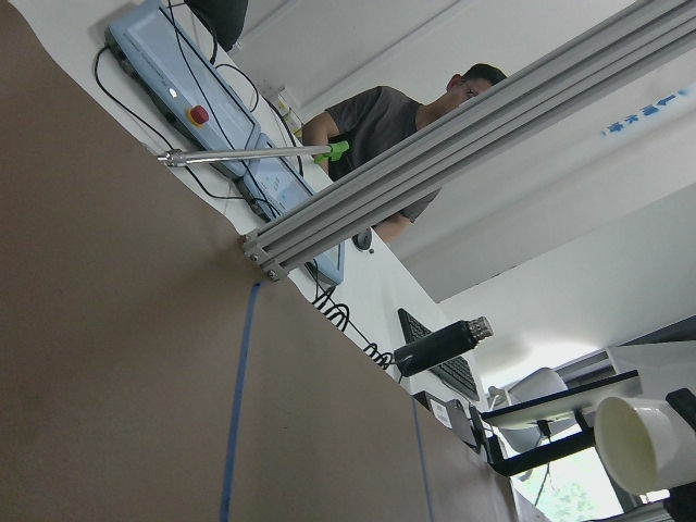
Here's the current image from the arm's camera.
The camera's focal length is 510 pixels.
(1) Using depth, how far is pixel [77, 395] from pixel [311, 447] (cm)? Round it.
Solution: Around 25 centimetres.
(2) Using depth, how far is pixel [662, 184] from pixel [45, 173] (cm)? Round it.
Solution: Around 235 centimetres.
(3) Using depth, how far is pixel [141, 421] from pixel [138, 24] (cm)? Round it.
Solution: Around 76 centimetres.
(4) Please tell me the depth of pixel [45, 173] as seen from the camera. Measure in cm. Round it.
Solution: 45 centimetres from the camera.
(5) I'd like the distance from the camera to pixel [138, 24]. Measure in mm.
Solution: Roughly 883 millimetres.
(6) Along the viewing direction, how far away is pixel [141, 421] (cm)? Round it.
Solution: 39 centimetres.
